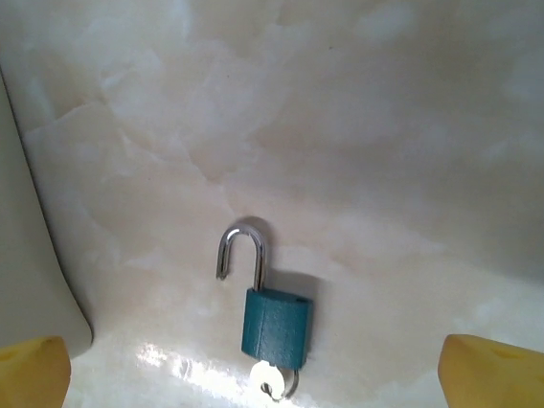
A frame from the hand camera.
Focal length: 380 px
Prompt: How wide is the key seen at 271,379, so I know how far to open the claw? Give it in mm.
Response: 15 mm

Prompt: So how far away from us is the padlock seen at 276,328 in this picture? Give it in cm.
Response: 13.4 cm

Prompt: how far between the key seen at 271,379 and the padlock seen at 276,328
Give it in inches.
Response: 0.9 in

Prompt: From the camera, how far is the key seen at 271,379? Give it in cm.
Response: 14.2 cm

